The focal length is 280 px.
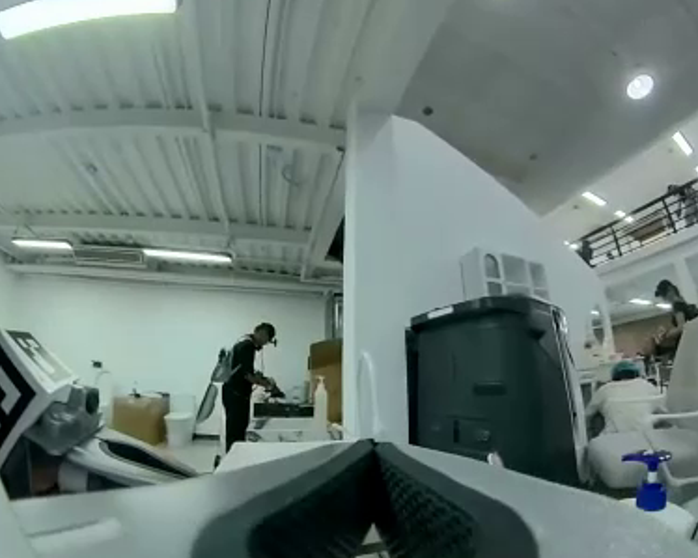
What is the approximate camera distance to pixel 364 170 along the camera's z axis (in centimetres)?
144.5

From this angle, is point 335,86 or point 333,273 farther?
point 333,273

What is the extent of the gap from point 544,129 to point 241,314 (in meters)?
6.417

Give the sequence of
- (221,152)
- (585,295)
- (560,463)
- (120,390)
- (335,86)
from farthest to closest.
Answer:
(120,390) → (585,295) → (221,152) → (335,86) → (560,463)

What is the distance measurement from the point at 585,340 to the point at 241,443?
3.587m

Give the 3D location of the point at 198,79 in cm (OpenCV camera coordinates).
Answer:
(-86.7, -114.7, 137.7)

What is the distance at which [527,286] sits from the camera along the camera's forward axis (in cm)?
235.6

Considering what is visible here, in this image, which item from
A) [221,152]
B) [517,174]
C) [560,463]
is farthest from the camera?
[517,174]

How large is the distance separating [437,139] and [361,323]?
2.744m

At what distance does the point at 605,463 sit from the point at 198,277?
4.621m

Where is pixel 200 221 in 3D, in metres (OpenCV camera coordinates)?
(-1.778, -0.711, 3.230)

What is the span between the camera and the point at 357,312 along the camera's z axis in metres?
1.172

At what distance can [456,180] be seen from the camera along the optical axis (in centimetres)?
281.3

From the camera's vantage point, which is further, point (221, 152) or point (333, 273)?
point (333, 273)

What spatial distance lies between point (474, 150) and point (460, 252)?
13.438ft

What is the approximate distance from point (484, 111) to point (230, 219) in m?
4.667

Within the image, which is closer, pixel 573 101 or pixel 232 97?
pixel 232 97

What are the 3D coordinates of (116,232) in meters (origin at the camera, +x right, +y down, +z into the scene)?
(-2.911, -0.636, 3.061)

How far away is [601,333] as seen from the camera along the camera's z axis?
2.779 metres

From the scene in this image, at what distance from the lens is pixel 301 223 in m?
3.350

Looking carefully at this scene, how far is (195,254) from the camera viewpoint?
337.2 cm

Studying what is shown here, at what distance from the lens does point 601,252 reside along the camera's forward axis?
4586 millimetres

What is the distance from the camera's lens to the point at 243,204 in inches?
117.49
